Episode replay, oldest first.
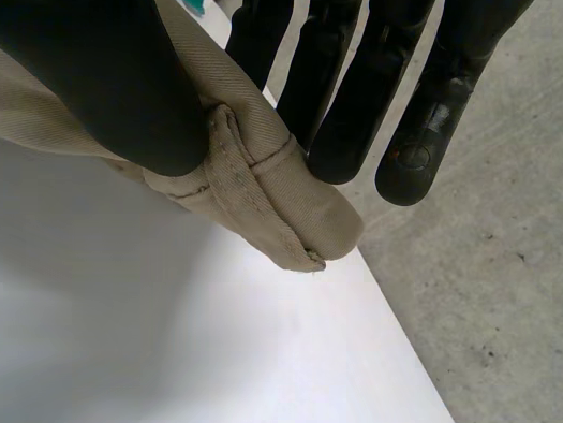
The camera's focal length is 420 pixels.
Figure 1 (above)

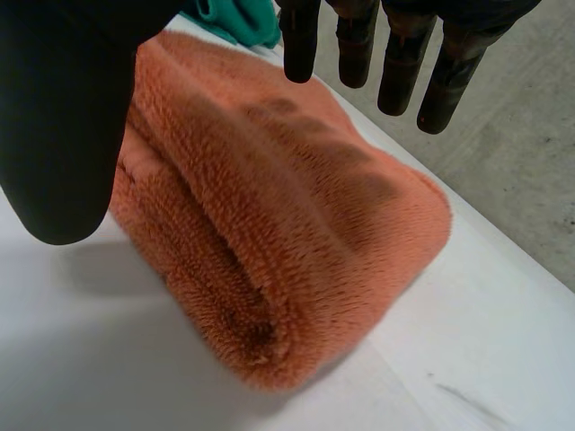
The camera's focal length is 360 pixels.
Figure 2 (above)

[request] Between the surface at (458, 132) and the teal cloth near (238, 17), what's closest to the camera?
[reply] The teal cloth near (238, 17)
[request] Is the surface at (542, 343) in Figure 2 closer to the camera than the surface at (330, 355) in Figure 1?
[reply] Yes
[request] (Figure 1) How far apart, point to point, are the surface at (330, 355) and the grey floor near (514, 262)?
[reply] 0.275 metres
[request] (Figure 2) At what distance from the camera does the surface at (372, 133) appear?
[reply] 0.628 metres
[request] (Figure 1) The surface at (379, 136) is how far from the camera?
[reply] 0.612 metres
